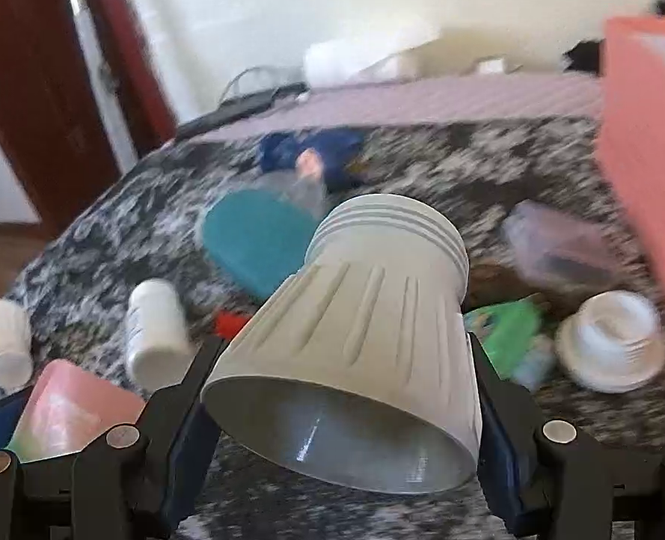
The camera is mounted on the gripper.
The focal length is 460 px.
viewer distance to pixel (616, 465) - 7 cm
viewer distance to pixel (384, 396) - 7 cm
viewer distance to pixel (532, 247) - 25 cm
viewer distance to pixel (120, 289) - 38 cm
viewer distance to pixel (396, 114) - 50 cm
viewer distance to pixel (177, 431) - 8 cm
